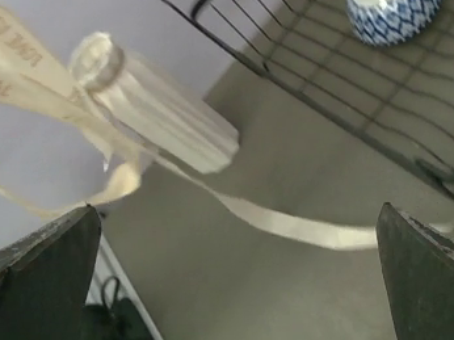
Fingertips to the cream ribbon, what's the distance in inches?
7 inches
